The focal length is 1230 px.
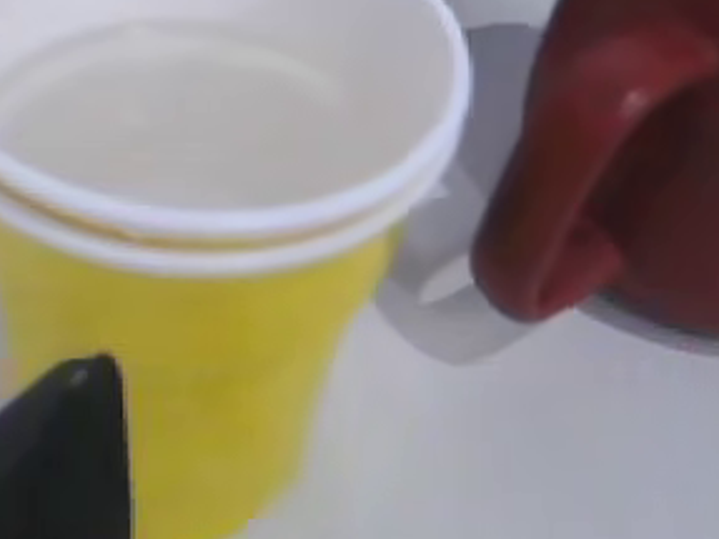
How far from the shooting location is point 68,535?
10.3cm

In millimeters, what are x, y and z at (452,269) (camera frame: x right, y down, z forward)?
(19, 0, 252)

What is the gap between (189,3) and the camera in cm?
18.5

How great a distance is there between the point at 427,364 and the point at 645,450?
4.2 cm

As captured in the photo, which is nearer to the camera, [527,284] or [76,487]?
[76,487]

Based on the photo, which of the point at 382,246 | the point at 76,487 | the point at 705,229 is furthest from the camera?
the point at 705,229

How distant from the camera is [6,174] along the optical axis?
0.14 metres

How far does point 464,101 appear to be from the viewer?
15.8 centimetres

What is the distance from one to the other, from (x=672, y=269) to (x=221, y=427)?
100 millimetres

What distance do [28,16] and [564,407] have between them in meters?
0.12

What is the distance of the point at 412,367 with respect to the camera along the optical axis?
0.23 metres

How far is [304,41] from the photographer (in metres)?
0.18

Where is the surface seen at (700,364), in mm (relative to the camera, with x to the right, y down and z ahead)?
(67, 18, 244)

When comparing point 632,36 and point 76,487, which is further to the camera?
point 632,36

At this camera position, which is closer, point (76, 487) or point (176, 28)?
point (76, 487)

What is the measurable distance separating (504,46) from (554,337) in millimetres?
99

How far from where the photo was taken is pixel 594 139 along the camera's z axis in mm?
195

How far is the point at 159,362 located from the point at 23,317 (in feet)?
0.06

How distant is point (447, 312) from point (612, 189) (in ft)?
0.13

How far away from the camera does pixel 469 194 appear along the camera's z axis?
27.0 centimetres

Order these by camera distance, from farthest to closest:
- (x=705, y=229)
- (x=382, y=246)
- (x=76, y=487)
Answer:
(x=705, y=229) > (x=382, y=246) > (x=76, y=487)

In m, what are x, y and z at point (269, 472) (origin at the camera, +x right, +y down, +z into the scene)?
(-0.014, 0.031, 0.198)

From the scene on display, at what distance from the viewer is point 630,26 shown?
0.692 ft
